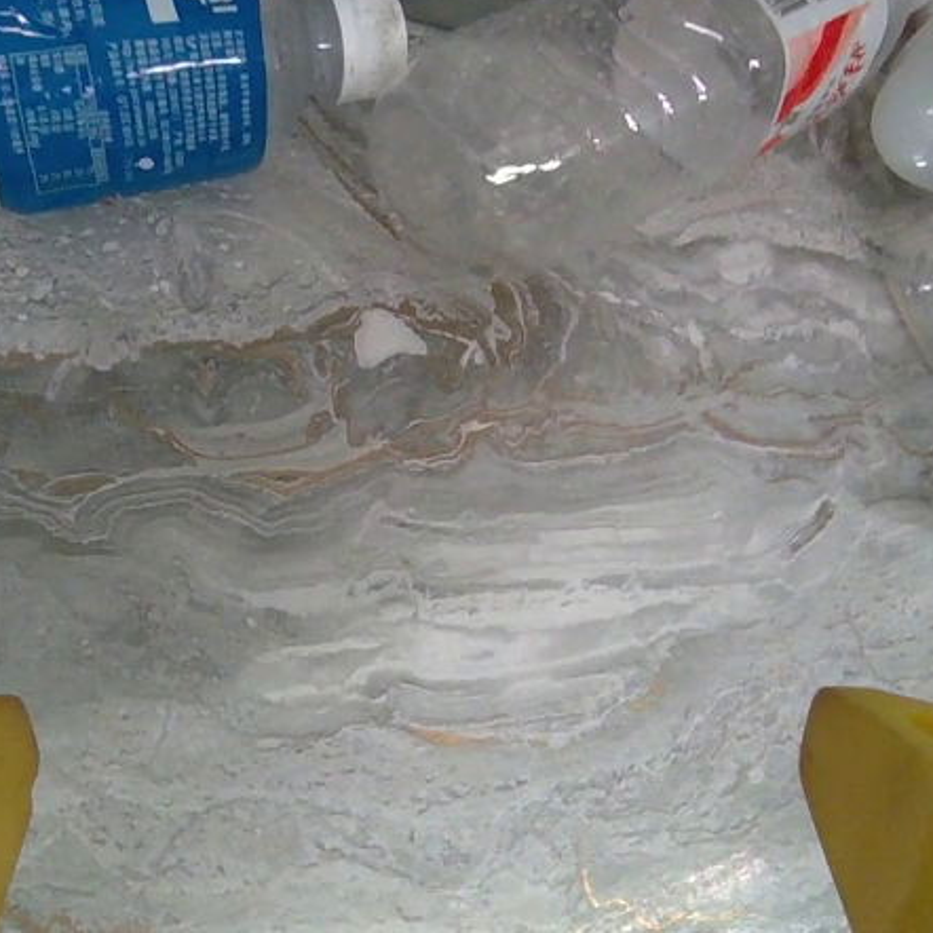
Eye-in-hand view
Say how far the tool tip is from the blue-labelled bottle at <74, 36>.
The blue-labelled bottle at <74, 36> is located 17.1 centimetres from the end effector's fingertips.

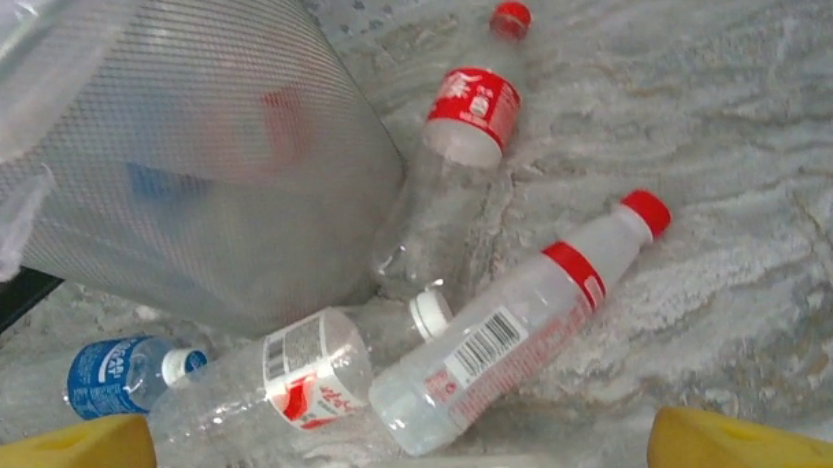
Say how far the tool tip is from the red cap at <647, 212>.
The red cap at <647, 212> is located 26.7 centimetres from the end effector's fingertips.

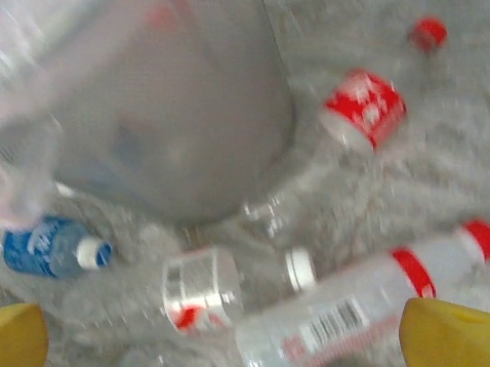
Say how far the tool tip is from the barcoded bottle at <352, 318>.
The barcoded bottle at <352, 318> is located 21.2 centimetres from the end effector's fingertips.

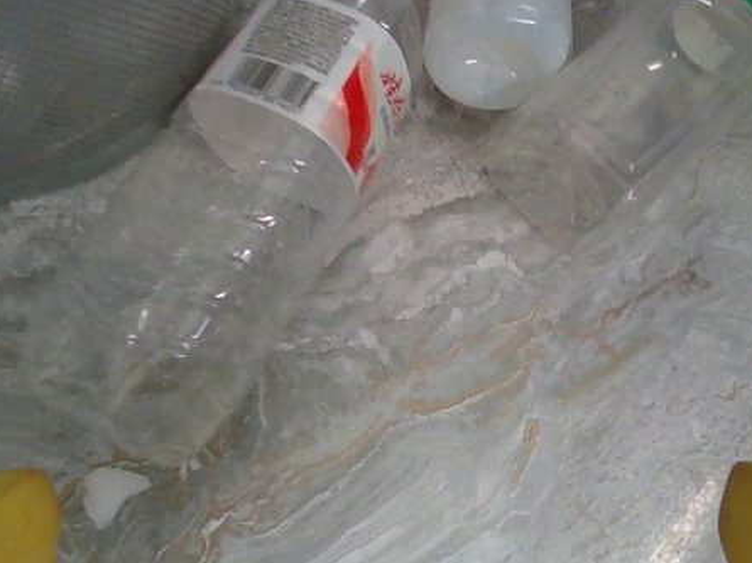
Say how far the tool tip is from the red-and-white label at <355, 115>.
The red-and-white label at <355, 115> is located 15.1 centimetres from the end effector's fingertips.

